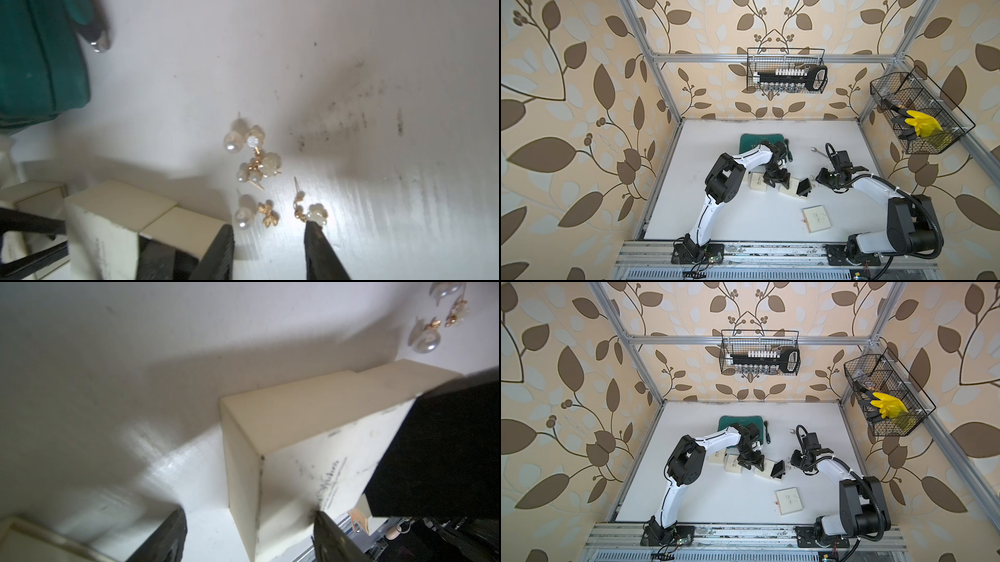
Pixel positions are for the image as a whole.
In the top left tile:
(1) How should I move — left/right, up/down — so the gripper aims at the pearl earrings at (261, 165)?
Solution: 0.1 in to the left and 0.4 in up
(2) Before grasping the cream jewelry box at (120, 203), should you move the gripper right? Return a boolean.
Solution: false
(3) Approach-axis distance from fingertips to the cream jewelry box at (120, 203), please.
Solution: about 2.0 in
